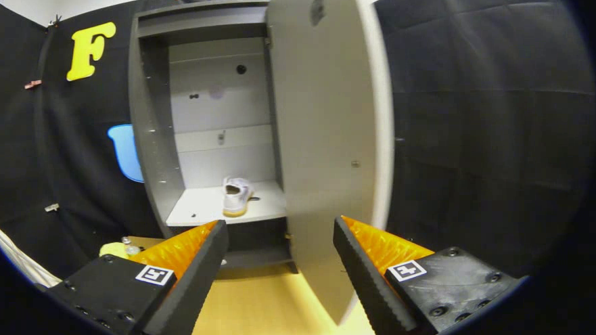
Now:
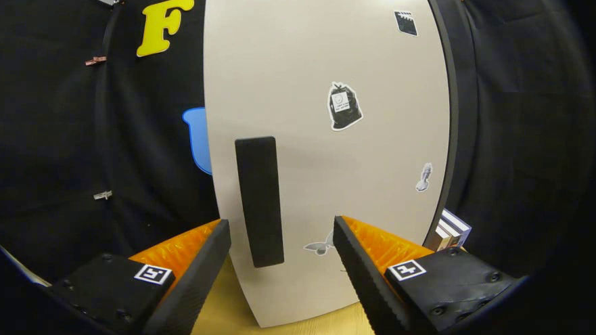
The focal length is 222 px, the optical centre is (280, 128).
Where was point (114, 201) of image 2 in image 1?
[63, 212]
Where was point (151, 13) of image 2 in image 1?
[79, 39]
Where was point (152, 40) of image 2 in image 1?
[80, 65]
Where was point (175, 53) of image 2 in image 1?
[99, 77]
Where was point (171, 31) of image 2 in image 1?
[95, 57]
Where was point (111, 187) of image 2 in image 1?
[57, 199]
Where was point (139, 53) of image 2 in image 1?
[68, 77]
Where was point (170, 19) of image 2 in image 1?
[94, 45]
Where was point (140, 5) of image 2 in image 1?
[70, 29]
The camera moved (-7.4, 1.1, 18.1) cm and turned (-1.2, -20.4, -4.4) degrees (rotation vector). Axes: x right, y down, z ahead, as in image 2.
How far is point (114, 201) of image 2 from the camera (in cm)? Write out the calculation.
Same point in image 1: (63, 212)
Lens distortion: too large to triangulate
Estimated depth ≈ 71.4 cm
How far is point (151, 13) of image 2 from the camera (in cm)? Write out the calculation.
Same point in image 1: (79, 39)
Lens distortion: too large to triangulate
Estimated depth ≈ 71.8 cm
